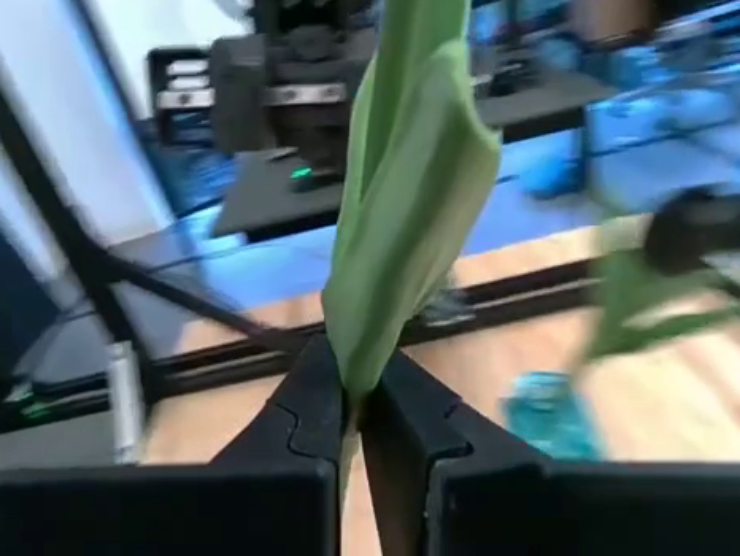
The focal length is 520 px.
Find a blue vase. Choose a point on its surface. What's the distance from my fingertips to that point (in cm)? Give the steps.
Where the fingertips would meet: pixel (358, 358), depth ≈ 10.9 cm
Blue vase: pixel (547, 412), depth ≈ 39.0 cm
Forward = object depth − fingertip depth = 39.0 − 10.9 = 28.1 cm
Right of the fingertips ≈ 17.0 cm
Down from the fingertips ≈ 8.9 cm
Distance = √(forward² + right² + down²) = √(28.1² + 17.0² + 8.9²) = 34.0 cm
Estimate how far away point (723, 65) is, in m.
3.03
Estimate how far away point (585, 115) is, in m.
0.91
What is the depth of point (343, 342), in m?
0.10
